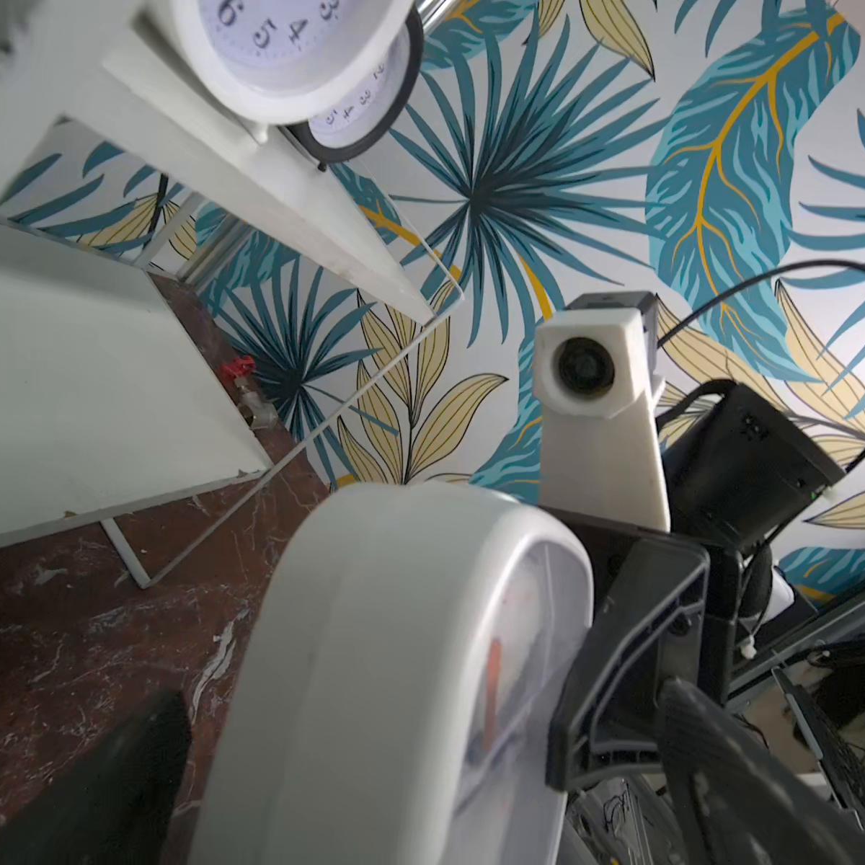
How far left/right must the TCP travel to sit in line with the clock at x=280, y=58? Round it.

5 centimetres to the left or so.

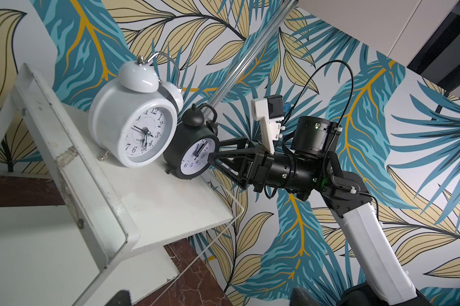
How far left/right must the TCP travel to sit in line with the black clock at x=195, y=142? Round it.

2 centimetres to the left or so.

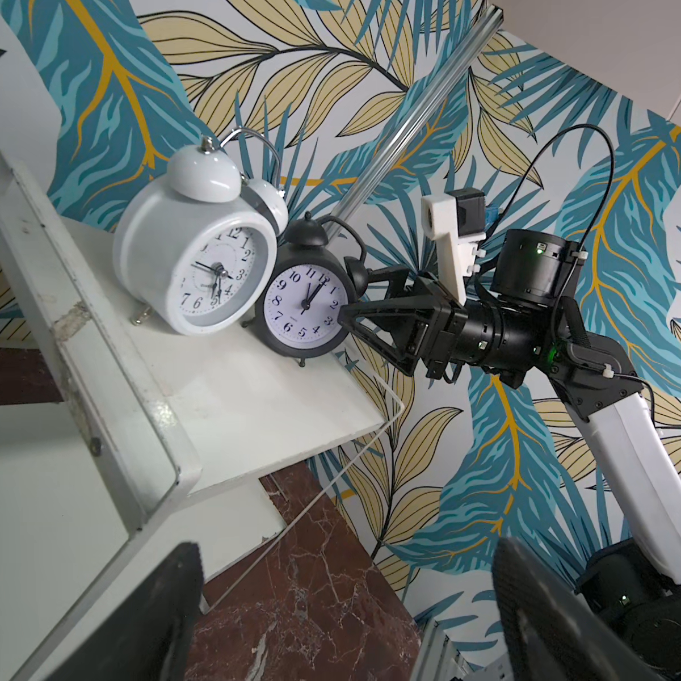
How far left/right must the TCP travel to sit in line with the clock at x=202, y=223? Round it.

7 centimetres to the left or so.

